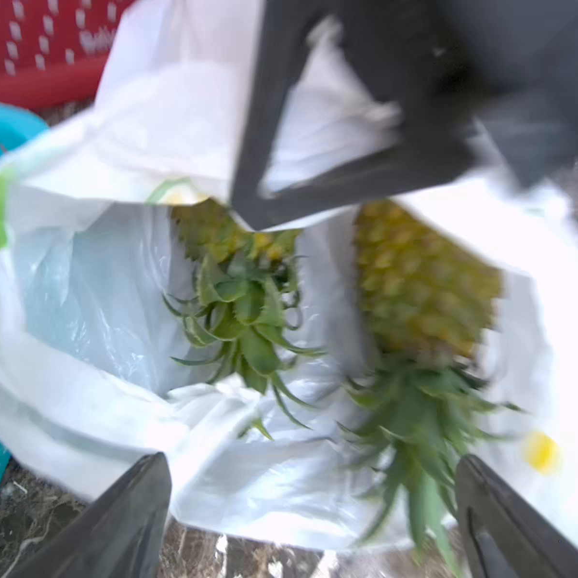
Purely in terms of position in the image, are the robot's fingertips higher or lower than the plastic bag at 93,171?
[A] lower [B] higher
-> [A] lower
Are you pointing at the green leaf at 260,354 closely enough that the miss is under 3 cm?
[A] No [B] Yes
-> [A] No
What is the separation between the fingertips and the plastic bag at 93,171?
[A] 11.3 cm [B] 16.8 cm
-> [A] 11.3 cm
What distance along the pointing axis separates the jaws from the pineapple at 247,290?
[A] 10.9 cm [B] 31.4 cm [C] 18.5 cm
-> [A] 10.9 cm
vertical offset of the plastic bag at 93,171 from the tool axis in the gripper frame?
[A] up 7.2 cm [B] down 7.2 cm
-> [A] up 7.2 cm
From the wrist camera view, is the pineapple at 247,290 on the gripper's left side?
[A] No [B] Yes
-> [B] Yes
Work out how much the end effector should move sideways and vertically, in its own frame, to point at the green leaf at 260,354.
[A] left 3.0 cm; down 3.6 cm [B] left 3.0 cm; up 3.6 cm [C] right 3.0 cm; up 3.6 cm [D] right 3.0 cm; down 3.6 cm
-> [A] left 3.0 cm; down 3.6 cm
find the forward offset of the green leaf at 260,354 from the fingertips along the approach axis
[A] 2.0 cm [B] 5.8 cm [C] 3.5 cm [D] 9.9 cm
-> [D] 9.9 cm
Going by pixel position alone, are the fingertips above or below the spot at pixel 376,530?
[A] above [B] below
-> [A] above
